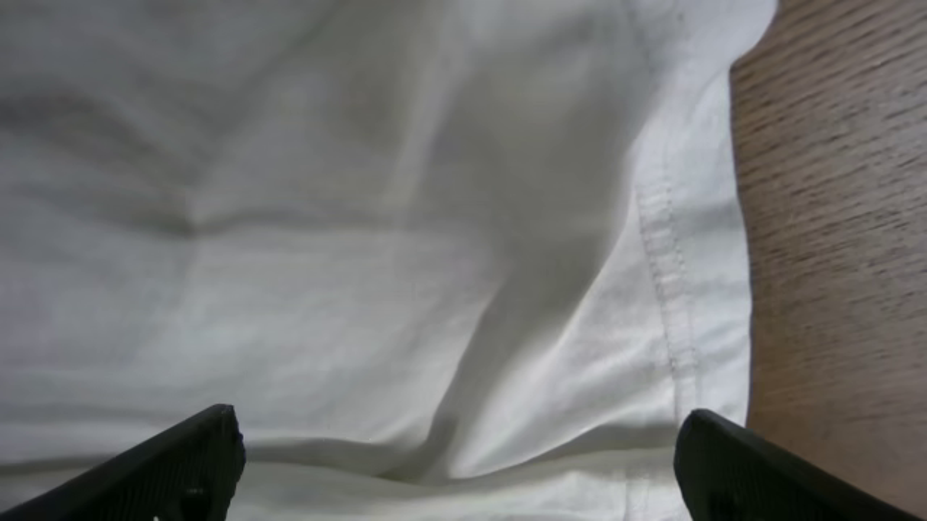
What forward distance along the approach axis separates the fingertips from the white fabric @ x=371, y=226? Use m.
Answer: 0.04
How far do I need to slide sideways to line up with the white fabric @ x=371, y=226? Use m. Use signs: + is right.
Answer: -0.02
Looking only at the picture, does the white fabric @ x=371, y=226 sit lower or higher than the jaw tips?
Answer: higher
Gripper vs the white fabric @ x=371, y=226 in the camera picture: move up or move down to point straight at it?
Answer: up
